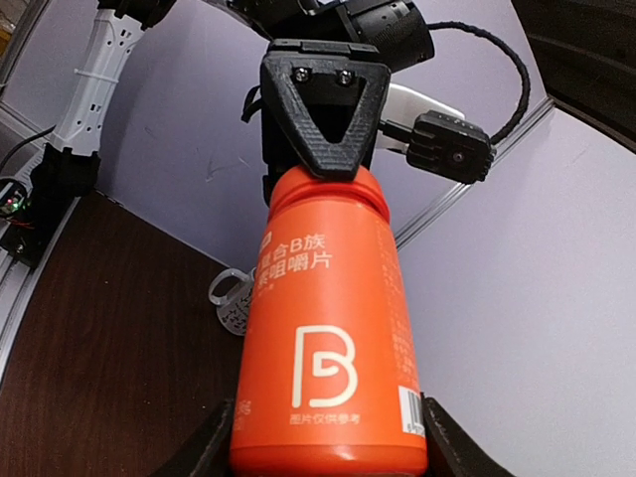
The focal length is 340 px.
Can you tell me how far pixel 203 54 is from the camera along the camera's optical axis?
1.750ft

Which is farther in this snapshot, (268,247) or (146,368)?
(146,368)

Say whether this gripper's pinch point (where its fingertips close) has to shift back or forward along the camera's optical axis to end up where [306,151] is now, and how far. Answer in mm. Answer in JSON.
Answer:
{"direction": "forward", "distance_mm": 34}

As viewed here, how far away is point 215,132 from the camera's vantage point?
63.5cm

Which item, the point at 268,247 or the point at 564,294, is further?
the point at 564,294

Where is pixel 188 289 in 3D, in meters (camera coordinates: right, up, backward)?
(-0.259, -0.103, -0.611)

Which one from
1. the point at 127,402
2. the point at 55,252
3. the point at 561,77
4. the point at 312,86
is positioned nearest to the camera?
the point at 312,86

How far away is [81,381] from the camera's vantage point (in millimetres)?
319

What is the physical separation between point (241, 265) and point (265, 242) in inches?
30.50

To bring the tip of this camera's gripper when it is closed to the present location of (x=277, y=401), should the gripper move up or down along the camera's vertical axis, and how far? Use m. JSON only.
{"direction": "up", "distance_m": 0.018}

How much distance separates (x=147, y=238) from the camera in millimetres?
606

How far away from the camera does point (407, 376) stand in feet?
0.258

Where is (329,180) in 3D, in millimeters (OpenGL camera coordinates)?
(2, 20, -123)

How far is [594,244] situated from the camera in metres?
0.573

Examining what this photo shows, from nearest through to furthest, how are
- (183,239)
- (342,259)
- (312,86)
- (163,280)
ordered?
(342,259), (312,86), (163,280), (183,239)

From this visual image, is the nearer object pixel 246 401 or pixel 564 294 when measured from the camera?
pixel 246 401

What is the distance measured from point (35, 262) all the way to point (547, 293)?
3.052 feet

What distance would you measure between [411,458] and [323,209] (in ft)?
0.258

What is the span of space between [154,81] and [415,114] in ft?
1.795

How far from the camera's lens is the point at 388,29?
21.6 cm

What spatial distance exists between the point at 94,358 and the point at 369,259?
43.7 centimetres

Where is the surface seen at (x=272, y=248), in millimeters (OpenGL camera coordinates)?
(-16, -4, -108)

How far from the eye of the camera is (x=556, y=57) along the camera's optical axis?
2.388 metres

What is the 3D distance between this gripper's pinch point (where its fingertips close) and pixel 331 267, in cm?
4.6

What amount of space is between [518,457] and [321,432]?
68.3 cm

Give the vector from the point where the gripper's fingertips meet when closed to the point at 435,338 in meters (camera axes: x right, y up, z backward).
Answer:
(0.268, -0.189, -0.657)

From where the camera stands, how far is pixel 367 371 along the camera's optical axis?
7.3cm
